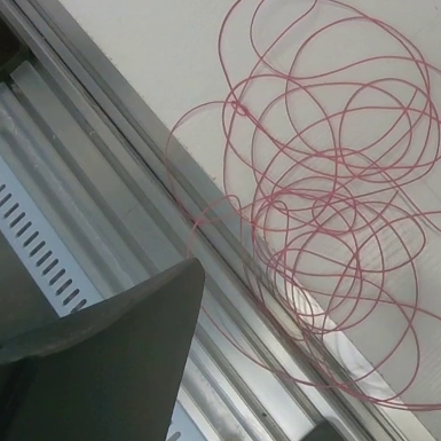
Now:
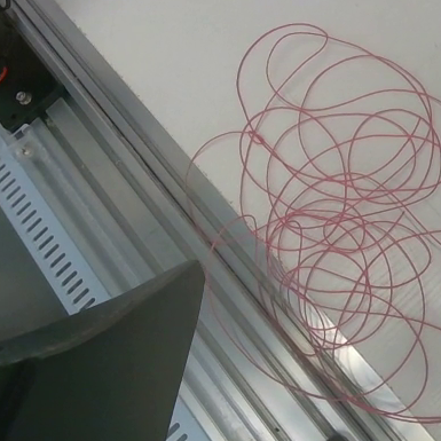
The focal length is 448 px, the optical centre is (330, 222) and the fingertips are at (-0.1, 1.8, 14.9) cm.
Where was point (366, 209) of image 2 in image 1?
[358, 188]
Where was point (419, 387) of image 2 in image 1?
[411, 374]
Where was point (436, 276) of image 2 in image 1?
[431, 260]
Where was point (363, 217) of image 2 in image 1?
[355, 197]
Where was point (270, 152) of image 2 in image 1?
[255, 125]
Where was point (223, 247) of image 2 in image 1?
[207, 226]
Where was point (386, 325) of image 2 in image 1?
[377, 311]
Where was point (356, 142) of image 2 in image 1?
[348, 114]
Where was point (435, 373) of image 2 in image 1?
[427, 360]
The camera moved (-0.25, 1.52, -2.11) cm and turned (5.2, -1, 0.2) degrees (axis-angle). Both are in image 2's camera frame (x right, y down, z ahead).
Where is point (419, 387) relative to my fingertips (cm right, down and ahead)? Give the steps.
In image 1: (411, 374)
Lens distortion: small
Corrected for the turn = (411, 374) rotated by (-5.2, 1, -0.2) degrees = (423, 421)
Parallax in y = 421 − 387 = 34 px
Pixels from centre = 421 − 222 = 199 px
Depth = (focal length × move down − pixels from centre × move ahead) / parallax = (448 × 1.52 − 199 × (-2.11)) / 34 = (680.96 − (-419.89)) / 34 = 1100.85 / 34 = 32.4 cm
Right of the camera = (x − centre x) × depth / focal length = (419 − 330) × 32.4 / 448 = 6.4 cm
Down from the camera = (y − centre y) × depth / focal length = (387 − 222) × 32.4 / 448 = 11.9 cm
Offset = (right, down, depth) − fingertips = (6.4, 11.9, 32.4) − (-0.1, 1.8, 14.9) = (6.5, 10.1, 17.5) cm
If I closed now, would that point be between the fingertips? no
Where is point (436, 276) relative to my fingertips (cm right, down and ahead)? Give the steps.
In image 1: (431, 260)
Lens distortion: small
Corrected for the turn = (431, 260) rotated by (-5.2, 1, -0.2) degrees = (441, 301)
Parallax in y = 301 − 276 = 25 px
Pixels from centre = 301 − 222 = 79 px
Depth = (focal length × move down − pixels from centre × move ahead) / parallax = (448 × 1.52 − 79 × (-2.11)) / 25 = (680.96 − (-166.69)) / 25 = 847.65 / 25 = 33.9 cm
Right of the camera = (x − centre x) × depth / focal length = (436 − 330) × 33.9 / 448 = 8.0 cm
Down from the camera = (y − centre y) × depth / focal length = (276 − 222) × 33.9 / 448 = 4.1 cm
Offset = (right, down, depth) − fingertips = (8.0, 4.1, 33.9) − (-0.1, 1.8, 14.9) = (8.1, 2.3, 19.0) cm
If I closed now, would that point be between the fingertips? no
